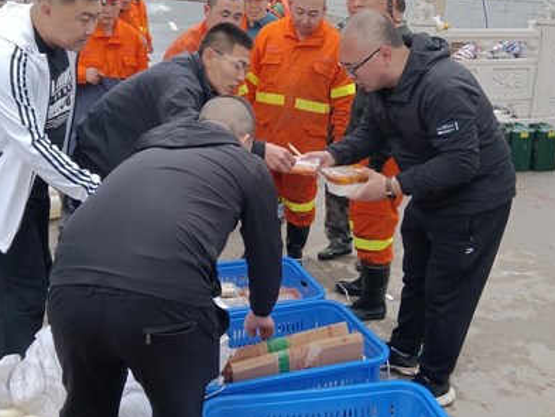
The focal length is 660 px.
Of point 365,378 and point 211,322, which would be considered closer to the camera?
point 211,322

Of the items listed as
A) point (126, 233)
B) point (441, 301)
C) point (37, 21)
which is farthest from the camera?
point (441, 301)

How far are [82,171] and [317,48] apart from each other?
2.11 meters

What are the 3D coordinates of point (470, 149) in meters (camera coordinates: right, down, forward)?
(0.74, -0.23, 2.56)

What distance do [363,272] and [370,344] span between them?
1.18 metres

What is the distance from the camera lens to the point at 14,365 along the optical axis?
8.15 feet

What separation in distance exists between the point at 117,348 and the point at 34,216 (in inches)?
46.7

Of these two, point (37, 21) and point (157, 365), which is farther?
point (37, 21)

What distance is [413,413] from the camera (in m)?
2.36

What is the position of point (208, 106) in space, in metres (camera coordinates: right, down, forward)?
(-0.23, -0.34, 2.19)

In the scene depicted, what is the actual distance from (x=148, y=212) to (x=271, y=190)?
0.43 meters

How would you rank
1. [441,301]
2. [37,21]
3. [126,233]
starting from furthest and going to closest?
[441,301] → [37,21] → [126,233]

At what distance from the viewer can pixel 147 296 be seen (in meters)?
1.68

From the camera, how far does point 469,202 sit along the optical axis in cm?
274

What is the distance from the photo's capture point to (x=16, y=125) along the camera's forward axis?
227 cm

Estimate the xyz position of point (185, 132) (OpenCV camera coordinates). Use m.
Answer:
(-0.27, -0.23, 1.95)

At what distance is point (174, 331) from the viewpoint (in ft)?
5.64

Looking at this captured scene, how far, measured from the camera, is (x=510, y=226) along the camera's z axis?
5592 millimetres

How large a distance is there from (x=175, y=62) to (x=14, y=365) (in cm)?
136

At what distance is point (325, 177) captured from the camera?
3.20 m

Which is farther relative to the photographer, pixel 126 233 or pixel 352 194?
pixel 352 194

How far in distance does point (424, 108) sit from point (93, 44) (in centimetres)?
273

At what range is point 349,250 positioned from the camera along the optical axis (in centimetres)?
482
